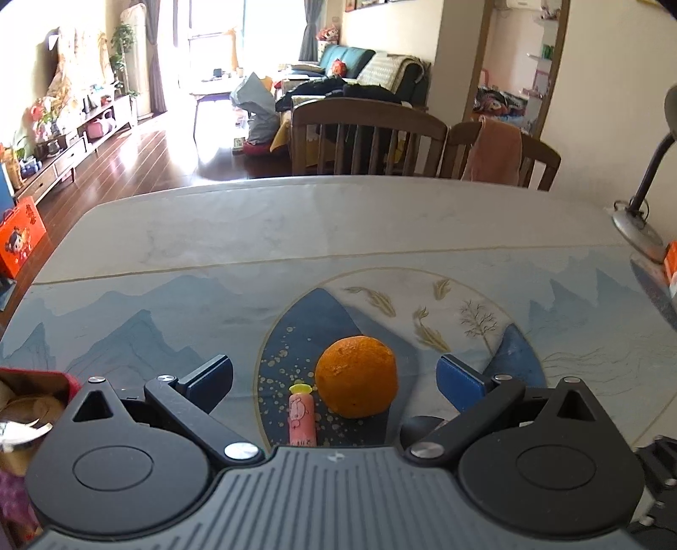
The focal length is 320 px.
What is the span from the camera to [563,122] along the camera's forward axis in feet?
2.577

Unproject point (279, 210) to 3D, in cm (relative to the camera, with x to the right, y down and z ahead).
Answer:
(-6.8, -8.8, 37.9)

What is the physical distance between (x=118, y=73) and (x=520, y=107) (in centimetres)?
473.2

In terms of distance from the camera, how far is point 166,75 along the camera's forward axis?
10.518 feet

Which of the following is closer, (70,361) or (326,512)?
(326,512)

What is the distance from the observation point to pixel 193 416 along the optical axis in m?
0.073

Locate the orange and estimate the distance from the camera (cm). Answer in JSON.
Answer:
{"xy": [356, 376], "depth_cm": 17.6}

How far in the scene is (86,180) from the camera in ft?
6.795

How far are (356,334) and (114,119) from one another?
3956 millimetres

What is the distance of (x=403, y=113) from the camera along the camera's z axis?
793mm

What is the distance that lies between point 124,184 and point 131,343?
2449mm

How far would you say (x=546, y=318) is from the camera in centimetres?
28.1

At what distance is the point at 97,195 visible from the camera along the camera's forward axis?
187.8 cm

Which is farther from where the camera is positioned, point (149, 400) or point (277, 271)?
point (277, 271)

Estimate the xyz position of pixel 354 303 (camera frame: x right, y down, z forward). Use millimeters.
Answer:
(17, 18, 280)

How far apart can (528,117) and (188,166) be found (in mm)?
3085

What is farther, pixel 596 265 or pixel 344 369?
pixel 596 265

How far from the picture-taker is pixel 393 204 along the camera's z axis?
41.0 cm
